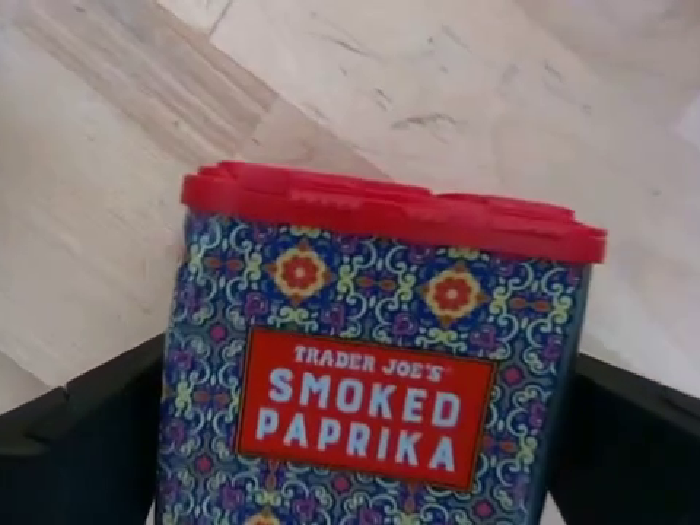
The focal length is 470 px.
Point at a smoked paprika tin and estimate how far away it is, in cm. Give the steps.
Pixel: (381, 299)
Endpoints: (166, 339), (566, 382)
Size in the image = sqrt((566 - 166)**2 + (382 - 339)**2) = 402 px
True size ~ 6.0 cm
Distance from the camera = focal length * true size / size in the image = 470 * 6.0 / 402 = 7.0 cm
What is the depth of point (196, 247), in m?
0.07
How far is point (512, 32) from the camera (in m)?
0.11
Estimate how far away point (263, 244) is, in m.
0.07
